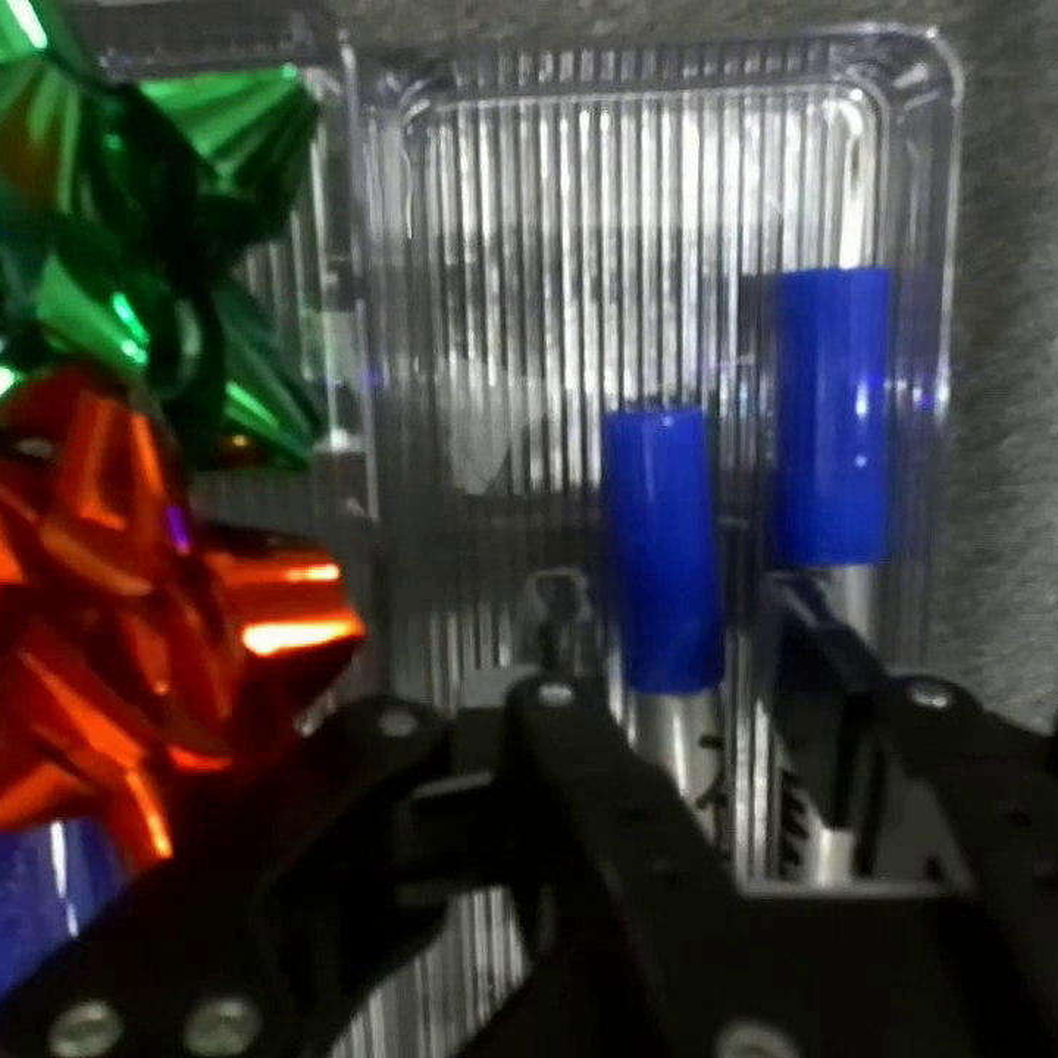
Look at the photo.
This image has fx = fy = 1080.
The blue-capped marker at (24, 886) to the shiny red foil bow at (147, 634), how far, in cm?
5.2 cm
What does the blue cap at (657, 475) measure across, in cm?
1.7 cm
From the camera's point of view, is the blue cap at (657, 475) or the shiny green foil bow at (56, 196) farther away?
The blue cap
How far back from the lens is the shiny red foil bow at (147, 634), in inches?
4.5 in
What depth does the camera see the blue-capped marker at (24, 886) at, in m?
0.142 m
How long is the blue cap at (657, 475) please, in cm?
4.5 cm
